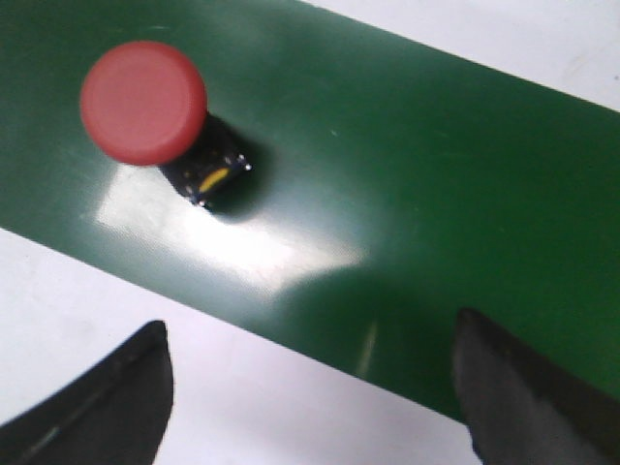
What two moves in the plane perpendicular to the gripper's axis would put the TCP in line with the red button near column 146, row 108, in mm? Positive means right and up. -49, 53
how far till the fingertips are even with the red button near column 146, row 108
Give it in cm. 4.1
